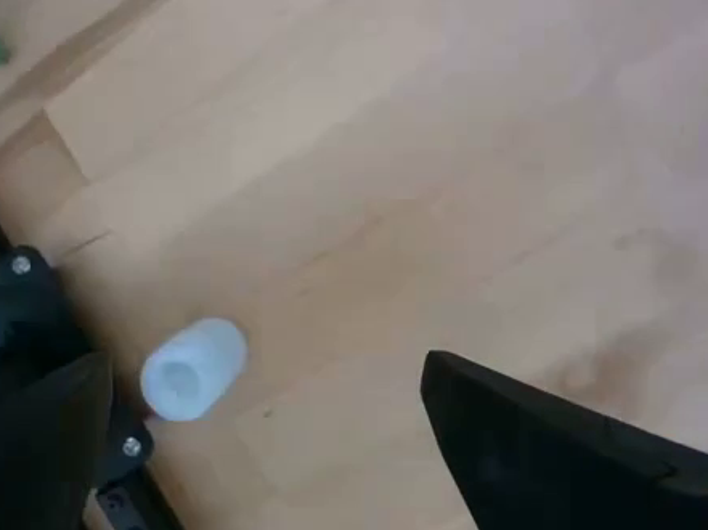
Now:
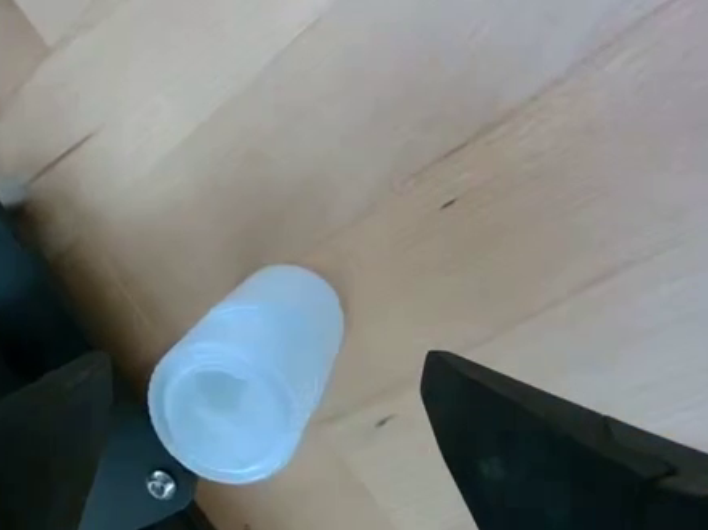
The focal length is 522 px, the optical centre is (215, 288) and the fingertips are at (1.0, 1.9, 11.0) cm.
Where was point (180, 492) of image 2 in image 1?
[143, 451]
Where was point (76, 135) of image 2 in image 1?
[98, 232]
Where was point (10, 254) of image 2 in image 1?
[53, 299]
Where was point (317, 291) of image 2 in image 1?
[232, 333]
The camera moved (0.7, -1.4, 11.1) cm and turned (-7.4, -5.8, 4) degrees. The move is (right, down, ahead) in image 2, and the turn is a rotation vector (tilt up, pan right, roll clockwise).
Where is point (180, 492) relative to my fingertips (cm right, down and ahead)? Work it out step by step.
In image 1: (143, 451)
Lens distortion: small
Corrected for the turn = (143, 451) rotated by (7.4, 5.8, -4) degrees = (206, 381)
Shift in y = 381 - 492 = -111 px
Pixels from centre = 381 - 288 = 93 px
Depth = (focal length * move down - pixels from centre * move ahead) / shift = (522 * (-1.4) - 93 * 11.1) / (-111) = (-730.8 - 1032.3) / (-111) = -1763.1 / (-111) = 15.9 cm
Right of the camera = (x - centre x) * depth / focal length = (180 - 215) * 15.9 / 522 = -1.1 cm
Down from the camera = (y - centre y) * depth / focal length = (492 - 288) * 15.9 / 522 = 6.2 cm
From the fingertips = (right, down, depth) - fingertips = (-1.1, 6.2, 15.9) - (1.0, 1.9, 11.0) = (-2.1, 4.3, 4.9) cm
Between the fingers? no
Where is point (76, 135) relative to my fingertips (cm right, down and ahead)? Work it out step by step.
In image 1: (98, 232)
Lens distortion: small
Corrected for the turn = (98, 232) rotated by (7.4, 5.8, -4) degrees = (145, 171)
Shift in x = 145 - 76 = 69 px
Pixels from centre = 145 - 215 = -70 px
Depth = (focal length * move right - pixels from centre * move ahead) / shift = (522 * 0.7 - (-70) * 11.1) / 69 = (365.4 - (-777)) / 69 = 1142.4 / 69 = 16.6 cm
Right of the camera = (x - centre x) * depth / focal length = (76 - 215) * 16.6 / 522 = -4.4 cm
Down from the camera = (y - centre y) * depth / focal length = (135 - 288) * 16.6 / 522 = -4.9 cm
From the fingertips = (right, down, depth) - fingertips = (-4.4, -4.9, 16.6) - (1.0, 1.9, 11.0) = (-5.4, -6.8, 5.6) cm
Between the fingers? no
